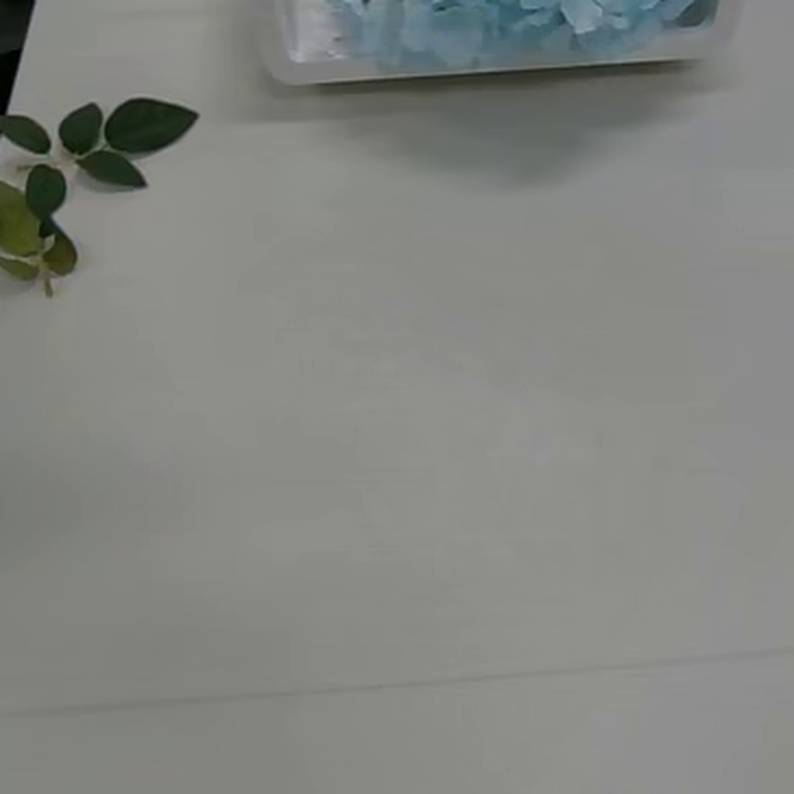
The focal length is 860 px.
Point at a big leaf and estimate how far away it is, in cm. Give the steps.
Pixel: (136, 125)
Edges: (105, 125), (190, 125)
Size in the image = 190 - 105 = 85 px
Actual size: about 6.7 cm
Distance = focal length * actual size / size in the image = 860 * 6.7 / 85 = 67.8 cm
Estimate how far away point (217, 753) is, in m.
0.42
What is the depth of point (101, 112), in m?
0.69
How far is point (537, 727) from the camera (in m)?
0.42
